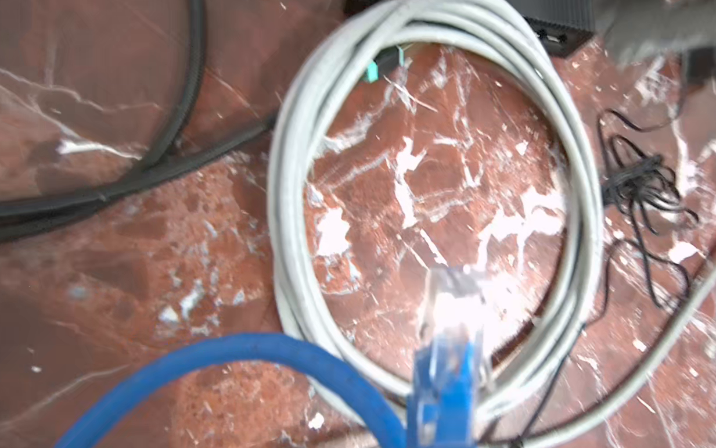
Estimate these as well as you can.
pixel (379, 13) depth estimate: 6.8 inches.
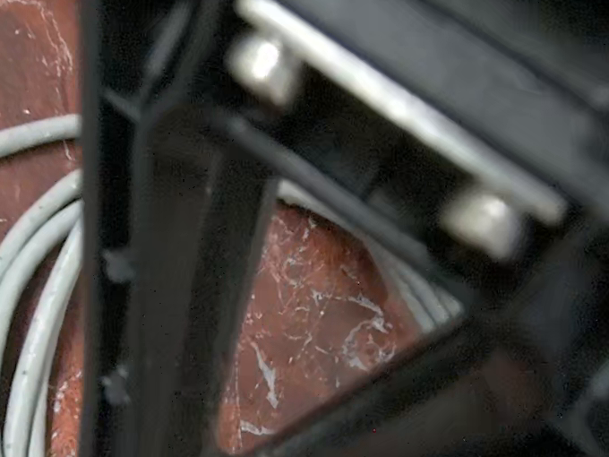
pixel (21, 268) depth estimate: 6.4 inches.
